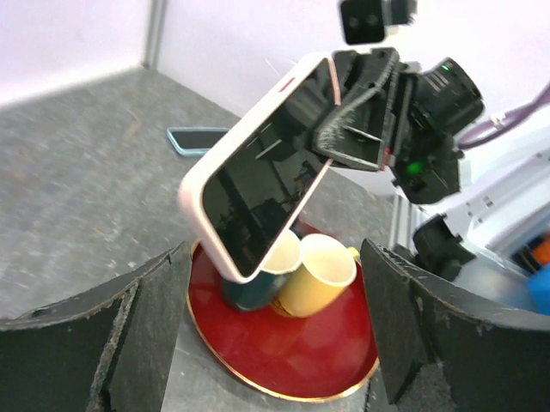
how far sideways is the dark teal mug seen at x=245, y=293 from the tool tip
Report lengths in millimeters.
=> left by 39 mm
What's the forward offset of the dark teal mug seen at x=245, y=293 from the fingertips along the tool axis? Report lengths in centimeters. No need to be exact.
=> 10 cm
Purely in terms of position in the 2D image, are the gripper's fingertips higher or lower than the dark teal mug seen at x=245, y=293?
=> higher
